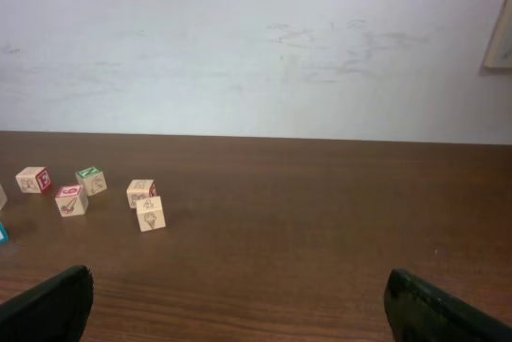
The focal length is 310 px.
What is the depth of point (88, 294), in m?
0.09
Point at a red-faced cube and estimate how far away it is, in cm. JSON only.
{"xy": [34, 180], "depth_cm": 45.6}
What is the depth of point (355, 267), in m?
0.33
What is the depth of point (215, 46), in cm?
56.0
